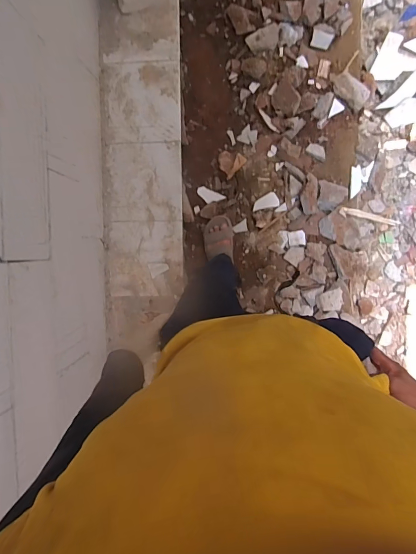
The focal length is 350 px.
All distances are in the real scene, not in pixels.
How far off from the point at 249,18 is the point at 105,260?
1037 millimetres

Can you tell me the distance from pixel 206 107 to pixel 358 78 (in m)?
0.57

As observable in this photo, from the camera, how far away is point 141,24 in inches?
51.10

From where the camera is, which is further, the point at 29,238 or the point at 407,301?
the point at 407,301

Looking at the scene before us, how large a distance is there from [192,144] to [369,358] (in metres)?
1.07

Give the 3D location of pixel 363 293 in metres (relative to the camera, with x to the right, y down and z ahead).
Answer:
(0.616, 0.067, 1.402)

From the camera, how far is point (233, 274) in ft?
4.56

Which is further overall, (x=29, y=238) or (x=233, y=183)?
(x=233, y=183)

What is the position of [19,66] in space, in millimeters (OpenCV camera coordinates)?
(-447, -499, 838)

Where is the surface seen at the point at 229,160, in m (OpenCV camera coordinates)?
(0.084, -0.458, 1.389)

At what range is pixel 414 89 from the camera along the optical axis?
1.27 metres

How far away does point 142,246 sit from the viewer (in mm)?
1364

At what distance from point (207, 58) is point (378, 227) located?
94.0cm

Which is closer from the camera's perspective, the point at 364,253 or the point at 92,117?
the point at 92,117

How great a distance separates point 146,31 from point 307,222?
93.1cm

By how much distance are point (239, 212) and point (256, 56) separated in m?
0.57

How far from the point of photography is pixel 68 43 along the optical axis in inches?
42.47

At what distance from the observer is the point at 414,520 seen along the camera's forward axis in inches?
7.38

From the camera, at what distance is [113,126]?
1332 mm

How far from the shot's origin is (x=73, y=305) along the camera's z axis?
1146 millimetres

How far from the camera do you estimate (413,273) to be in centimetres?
138.7
